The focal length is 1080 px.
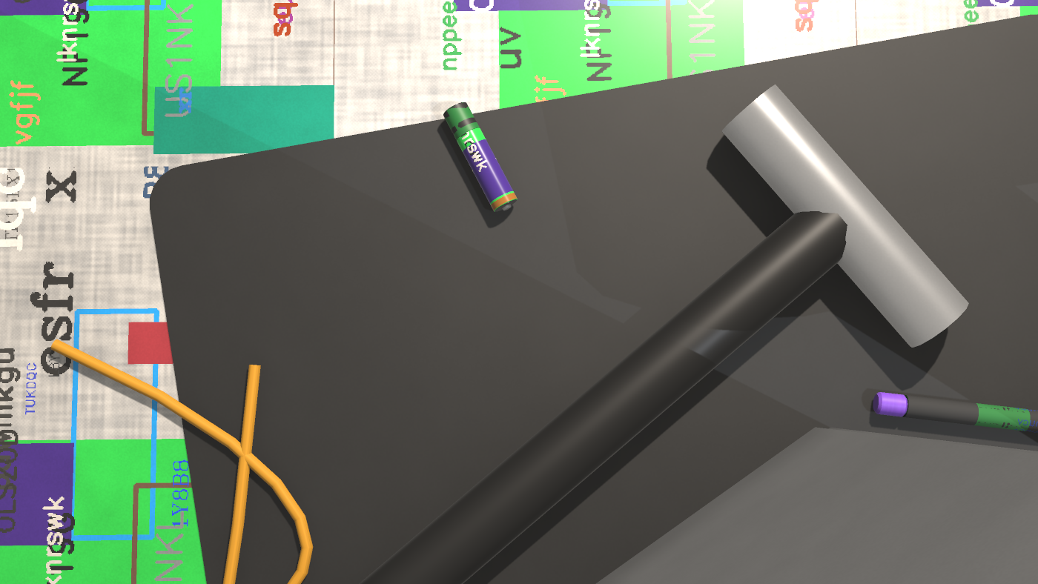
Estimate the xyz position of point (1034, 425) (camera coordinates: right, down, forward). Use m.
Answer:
(0.197, 0.051, 0.411)

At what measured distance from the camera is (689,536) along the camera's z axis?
386 millimetres

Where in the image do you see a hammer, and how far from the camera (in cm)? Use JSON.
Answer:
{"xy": [699, 339], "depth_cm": 39.7}

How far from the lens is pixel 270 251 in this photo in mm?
426

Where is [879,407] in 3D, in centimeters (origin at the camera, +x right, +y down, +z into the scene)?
(13.8, 4.4, 41.3)

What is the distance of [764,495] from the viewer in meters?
0.369

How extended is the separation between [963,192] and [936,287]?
0.053 meters

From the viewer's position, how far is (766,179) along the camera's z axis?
415mm

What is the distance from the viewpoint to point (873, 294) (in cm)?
40.7

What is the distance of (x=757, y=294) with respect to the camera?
15.70 inches

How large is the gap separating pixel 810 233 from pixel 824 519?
0.135 meters

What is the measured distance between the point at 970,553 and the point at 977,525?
13 mm

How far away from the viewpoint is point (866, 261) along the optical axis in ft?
1.318

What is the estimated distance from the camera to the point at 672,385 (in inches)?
15.64

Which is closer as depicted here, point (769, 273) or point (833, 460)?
point (833, 460)

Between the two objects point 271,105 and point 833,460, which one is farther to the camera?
point 271,105

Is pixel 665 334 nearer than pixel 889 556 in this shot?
No

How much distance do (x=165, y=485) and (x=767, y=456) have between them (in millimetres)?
234
